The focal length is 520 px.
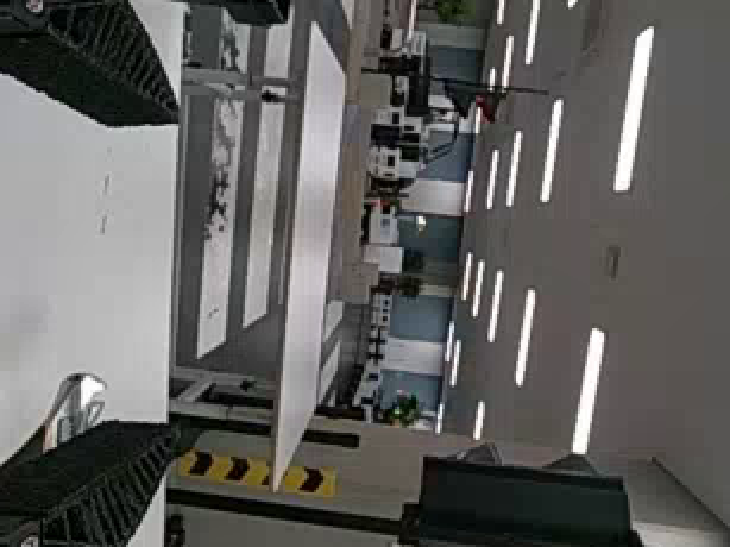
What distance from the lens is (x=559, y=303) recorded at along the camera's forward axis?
552.3 cm

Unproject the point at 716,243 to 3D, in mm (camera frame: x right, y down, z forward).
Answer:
(1947, -165, 2806)

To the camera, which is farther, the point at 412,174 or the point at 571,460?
the point at 412,174

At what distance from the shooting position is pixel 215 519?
262.2 centimetres

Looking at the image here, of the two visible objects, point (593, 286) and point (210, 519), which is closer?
point (210, 519)

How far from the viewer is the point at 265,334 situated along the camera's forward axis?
3941 mm

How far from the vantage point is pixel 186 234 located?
2.420 meters

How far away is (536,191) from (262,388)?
6223 mm

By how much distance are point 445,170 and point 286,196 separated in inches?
341.47

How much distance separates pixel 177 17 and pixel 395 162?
30.392ft

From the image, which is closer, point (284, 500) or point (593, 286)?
point (284, 500)

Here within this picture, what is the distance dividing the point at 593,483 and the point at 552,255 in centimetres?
456.2

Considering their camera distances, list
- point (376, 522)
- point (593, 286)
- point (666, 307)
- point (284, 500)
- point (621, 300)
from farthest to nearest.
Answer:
point (593, 286)
point (621, 300)
point (666, 307)
point (284, 500)
point (376, 522)

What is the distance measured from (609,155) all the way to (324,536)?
12.883 ft

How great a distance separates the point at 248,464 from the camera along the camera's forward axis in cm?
261.7

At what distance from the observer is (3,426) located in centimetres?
38.0

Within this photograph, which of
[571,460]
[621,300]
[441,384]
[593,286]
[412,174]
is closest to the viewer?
[571,460]

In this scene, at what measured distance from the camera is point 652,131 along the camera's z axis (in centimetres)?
377.1

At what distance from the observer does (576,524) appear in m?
1.755

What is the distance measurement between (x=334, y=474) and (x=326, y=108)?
1.889m

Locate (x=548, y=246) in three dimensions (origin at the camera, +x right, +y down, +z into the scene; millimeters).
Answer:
(2255, -337, 6317)

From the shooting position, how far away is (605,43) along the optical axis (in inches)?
196.96

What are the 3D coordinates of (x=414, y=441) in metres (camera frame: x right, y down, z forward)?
(0.293, 0.984, 3.017)
